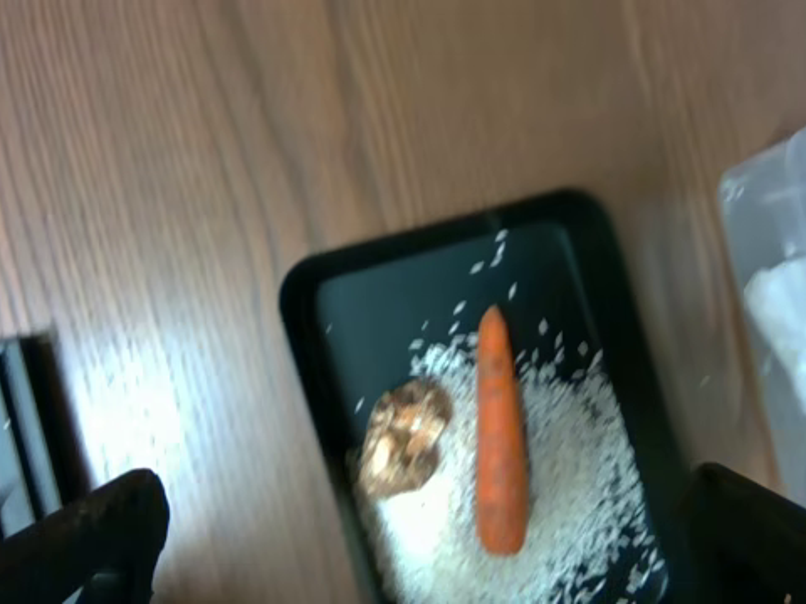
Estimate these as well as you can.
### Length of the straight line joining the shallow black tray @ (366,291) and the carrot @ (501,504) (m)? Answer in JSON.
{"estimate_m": 0.139}

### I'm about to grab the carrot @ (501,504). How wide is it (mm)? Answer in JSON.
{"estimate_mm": 26}

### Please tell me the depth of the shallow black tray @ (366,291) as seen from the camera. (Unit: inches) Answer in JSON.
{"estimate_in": 12.4}

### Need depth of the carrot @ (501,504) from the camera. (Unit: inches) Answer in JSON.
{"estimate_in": 11.6}

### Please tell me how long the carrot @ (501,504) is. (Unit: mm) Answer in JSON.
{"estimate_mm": 130}

